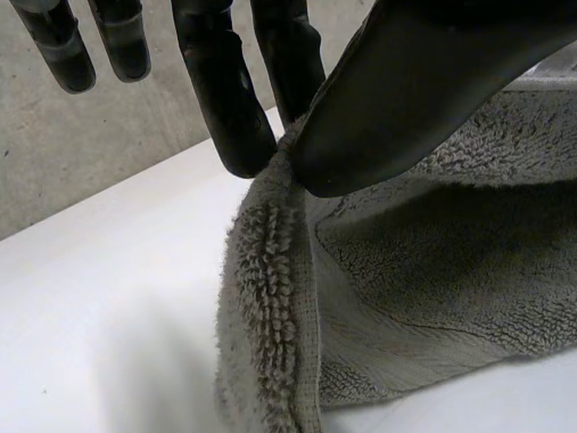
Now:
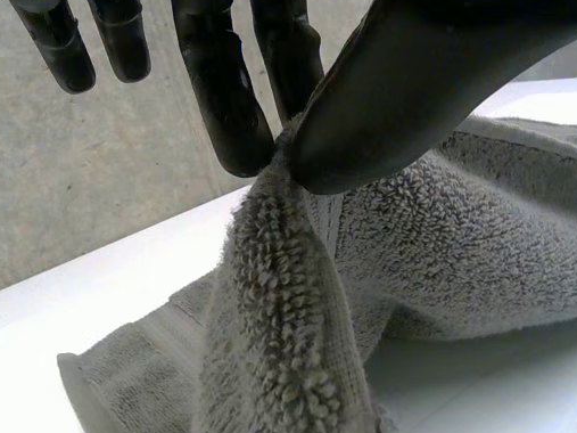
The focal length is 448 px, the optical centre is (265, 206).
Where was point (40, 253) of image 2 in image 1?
out of view
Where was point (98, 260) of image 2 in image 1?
[47, 231]
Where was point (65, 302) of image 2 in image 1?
[8, 281]
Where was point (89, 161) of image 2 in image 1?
[26, 122]
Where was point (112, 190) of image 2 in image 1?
[56, 153]
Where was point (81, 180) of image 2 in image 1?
[19, 144]
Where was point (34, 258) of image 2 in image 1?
out of view
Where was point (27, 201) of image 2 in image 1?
out of view
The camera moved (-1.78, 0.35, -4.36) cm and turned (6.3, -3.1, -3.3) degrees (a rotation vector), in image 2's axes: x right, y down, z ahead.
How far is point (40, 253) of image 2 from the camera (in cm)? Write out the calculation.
In image 1: out of view, so can't triangulate
Depth ≈ 63.7 cm
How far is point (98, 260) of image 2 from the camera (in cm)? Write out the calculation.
In image 1: (47, 231)
Lens distortion: small
With the camera's turn undone = (47, 231) rotated by (-6.3, 3.1, 3.3) degrees = (72, 268)
Parallax in x = 72 - 98 = -26 px
Pixels from centre = 72 - 265 = -193 px
Depth = (focal length * move right - pixels from centre * move ahead) / parallax = (448 * (-1.78) - (-193) * (-4.36)) / (-26) = (-797.44 - 841.48) / (-26) = -1638.92 / (-26) = 63.0 cm
